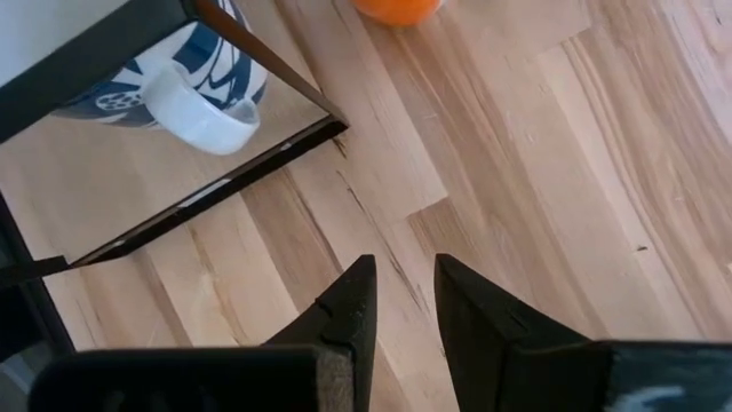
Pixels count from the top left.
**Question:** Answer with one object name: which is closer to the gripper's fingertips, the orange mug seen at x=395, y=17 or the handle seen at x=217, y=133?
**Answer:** handle

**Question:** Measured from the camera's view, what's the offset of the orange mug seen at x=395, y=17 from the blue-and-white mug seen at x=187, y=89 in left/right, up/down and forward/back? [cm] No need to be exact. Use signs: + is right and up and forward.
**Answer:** [7, 7, 9]

